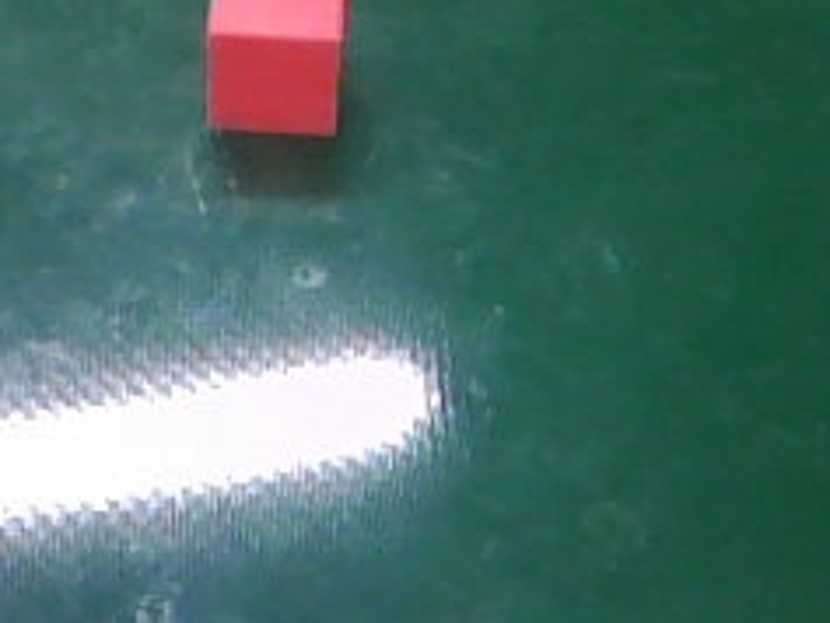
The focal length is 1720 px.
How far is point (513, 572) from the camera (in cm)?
37.8
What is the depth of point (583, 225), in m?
0.442
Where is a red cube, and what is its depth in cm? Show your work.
Location: (278, 40)
Opposite edges: (208, 37), (345, 44)
Span in pixels = sqrt((345 - 208)^2 + (44 - 37)^2) = 137 px
True span ≈ 3.5 cm
Distance from the camera = focal length * true span / span in pixels = 1720 * 3.5 / 137 = 43.9 cm
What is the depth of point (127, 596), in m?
0.373
